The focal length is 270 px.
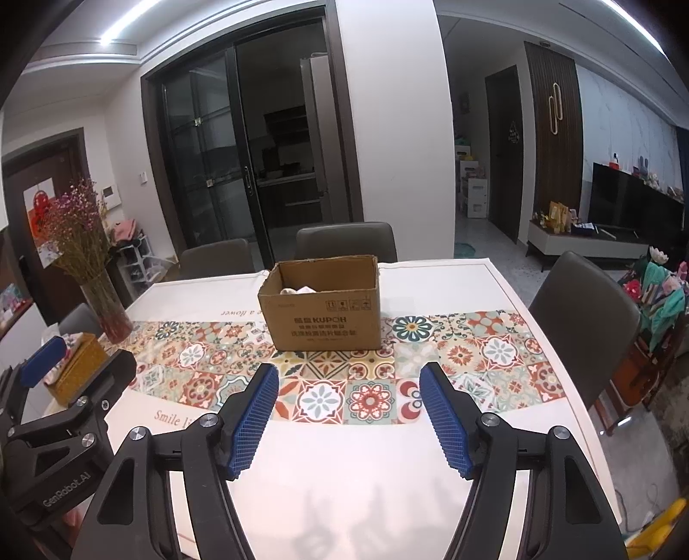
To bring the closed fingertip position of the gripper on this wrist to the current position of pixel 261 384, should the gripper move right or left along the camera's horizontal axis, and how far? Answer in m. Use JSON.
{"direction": "left", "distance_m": 0.038}

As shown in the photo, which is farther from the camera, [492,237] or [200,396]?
[492,237]

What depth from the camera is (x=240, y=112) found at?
4.414 ft

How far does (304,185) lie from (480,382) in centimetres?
355.5

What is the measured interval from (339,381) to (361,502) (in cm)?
23.7

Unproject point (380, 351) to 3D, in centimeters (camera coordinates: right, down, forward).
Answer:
(6.6, 11.3, 54.0)

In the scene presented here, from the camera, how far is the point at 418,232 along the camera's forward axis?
5.362 ft

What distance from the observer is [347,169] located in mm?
1462

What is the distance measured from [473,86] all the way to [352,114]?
9.455 ft

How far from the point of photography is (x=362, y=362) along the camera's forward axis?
523mm

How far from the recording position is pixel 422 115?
1.229 meters

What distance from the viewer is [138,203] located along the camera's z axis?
1.623 metres

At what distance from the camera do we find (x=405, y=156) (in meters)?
1.380

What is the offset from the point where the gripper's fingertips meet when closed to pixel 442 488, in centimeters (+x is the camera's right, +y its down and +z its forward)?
(13.1, 23.3, 15.6)

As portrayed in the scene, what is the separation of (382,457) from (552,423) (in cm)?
30.3

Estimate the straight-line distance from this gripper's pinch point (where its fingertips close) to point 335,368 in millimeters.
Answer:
400

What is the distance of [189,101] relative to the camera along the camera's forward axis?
50.51 inches

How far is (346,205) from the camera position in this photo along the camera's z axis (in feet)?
5.708

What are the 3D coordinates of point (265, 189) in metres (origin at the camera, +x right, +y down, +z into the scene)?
(-1.204, -1.549, 3.493)

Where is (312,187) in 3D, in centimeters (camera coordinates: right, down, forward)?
(-49.5, -151.3, 342.8)

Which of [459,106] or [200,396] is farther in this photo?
[459,106]

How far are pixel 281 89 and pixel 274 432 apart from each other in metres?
3.973

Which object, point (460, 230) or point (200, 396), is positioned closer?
point (200, 396)

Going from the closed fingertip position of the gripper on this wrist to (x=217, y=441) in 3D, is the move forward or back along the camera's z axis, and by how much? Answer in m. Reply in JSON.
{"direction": "back", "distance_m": 0.058}

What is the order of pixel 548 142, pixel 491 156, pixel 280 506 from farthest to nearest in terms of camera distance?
pixel 491 156 → pixel 548 142 → pixel 280 506

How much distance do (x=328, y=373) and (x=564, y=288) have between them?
659mm

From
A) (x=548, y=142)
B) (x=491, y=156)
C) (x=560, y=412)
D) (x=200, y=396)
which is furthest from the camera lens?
(x=491, y=156)
